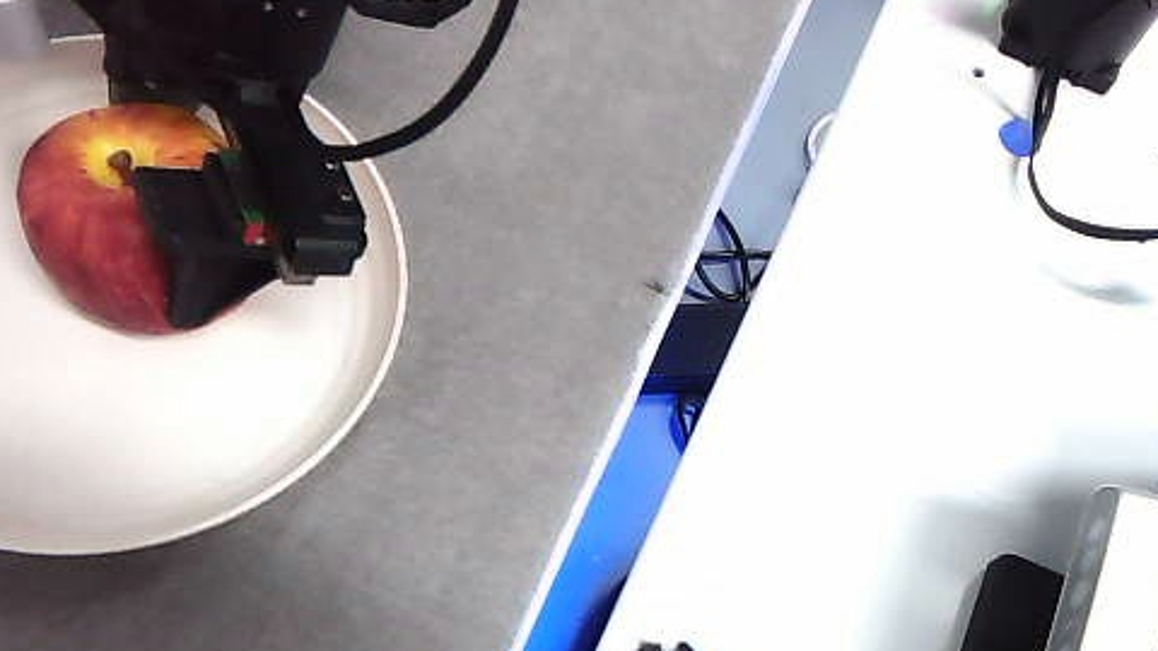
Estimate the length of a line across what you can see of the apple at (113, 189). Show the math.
Actual size ≈ 7.4 cm
Edge pixels: (83, 312), (134, 104)
Size in pixels = √((134 − 83)² + (312 − 104)²) = 214 px
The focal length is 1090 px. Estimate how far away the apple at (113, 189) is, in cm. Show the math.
Depth = focal length × actual size / size in pixels = 1090 × 7.4 / 214 = 37.7 cm
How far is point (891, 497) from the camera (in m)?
0.50
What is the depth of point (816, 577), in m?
0.48
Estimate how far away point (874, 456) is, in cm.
50.6
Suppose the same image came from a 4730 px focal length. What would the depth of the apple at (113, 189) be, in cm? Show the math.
Depth = focal length × actual size / size in pixels = 4730 × 7.4 / 214 = 163.6 cm
